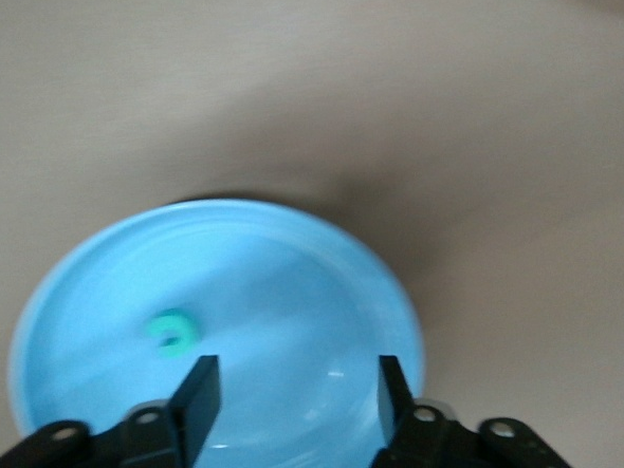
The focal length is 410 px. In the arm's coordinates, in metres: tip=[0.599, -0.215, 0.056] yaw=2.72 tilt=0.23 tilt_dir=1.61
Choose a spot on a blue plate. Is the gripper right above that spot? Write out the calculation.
Blue plate: at (260, 285)
Going straight down, the gripper lands at: (293, 306)
Offset right in the picture ≈ -0.017 m
Offset up in the picture ≈ 0.013 m
Picture right, in the arm's axes = (cos(yaw), sin(yaw)) = (cos(2.72), sin(2.72)) = (-0.912, 0.409)
Picture up, in the arm's axes = (-sin(yaw), cos(yaw)) = (-0.409, -0.912)
Move = offset right × picture right + offset up × picture up = -0.017 × (-0.912, 0.409) + 0.013 × (-0.409, -0.912) = (0.010, -0.019) m
Goal = tip + move = (0.599, -0.215) + (0.010, -0.019) = (0.609, -0.234) m
Distance to move = √(0.010² + (-0.019)²) = 0.021 m
Lined up (within 0.02 m)? 0.021 ≥ 0.02, so no
